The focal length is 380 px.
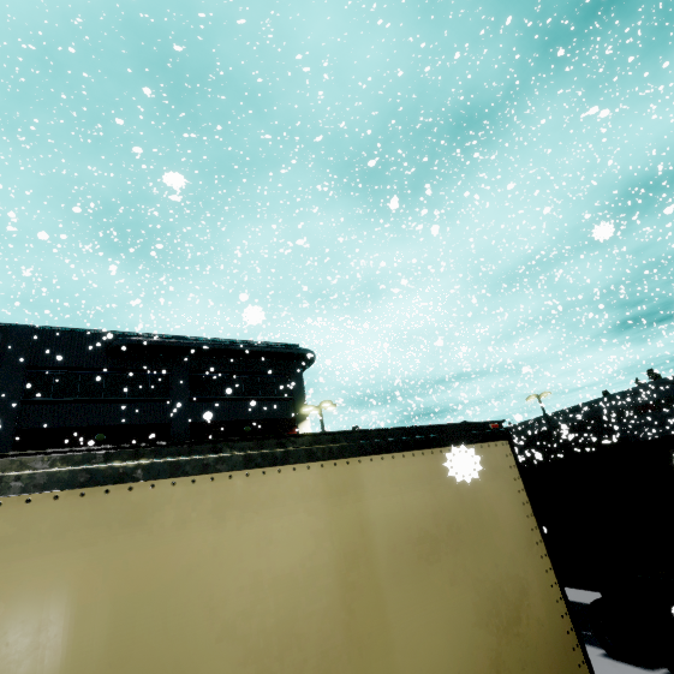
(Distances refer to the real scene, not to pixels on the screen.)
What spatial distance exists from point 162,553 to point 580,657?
149 inches

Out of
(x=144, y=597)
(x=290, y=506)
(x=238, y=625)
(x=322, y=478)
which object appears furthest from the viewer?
(x=322, y=478)

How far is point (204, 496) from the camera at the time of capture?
2.52 meters

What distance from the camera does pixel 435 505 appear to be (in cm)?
342

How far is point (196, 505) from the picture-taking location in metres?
2.47

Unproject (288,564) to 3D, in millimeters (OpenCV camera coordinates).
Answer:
(-319, 1510, 2604)

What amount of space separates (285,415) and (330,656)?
24.5 meters

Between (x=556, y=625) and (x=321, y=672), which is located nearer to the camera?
(x=321, y=672)

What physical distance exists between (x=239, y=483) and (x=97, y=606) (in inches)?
36.8

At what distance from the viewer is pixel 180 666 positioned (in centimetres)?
211

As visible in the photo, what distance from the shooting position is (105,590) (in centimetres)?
208

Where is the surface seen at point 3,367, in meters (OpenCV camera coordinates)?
(-16.78, 1.50, 19.46)

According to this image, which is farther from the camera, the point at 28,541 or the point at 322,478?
the point at 322,478

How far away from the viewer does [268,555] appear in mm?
2564

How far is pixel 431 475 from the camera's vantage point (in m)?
3.55

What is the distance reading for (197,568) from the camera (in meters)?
2.33

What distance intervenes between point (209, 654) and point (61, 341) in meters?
24.2

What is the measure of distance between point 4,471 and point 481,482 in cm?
372

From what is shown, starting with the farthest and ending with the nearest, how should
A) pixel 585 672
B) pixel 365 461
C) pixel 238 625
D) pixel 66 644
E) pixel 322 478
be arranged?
pixel 585 672 > pixel 365 461 > pixel 322 478 > pixel 238 625 > pixel 66 644

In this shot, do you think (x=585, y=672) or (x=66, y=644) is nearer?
(x=66, y=644)

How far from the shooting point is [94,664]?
6.40 feet

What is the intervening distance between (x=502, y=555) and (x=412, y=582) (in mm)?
1098

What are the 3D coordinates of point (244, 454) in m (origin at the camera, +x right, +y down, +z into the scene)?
(-0.65, 0.83, 2.75)
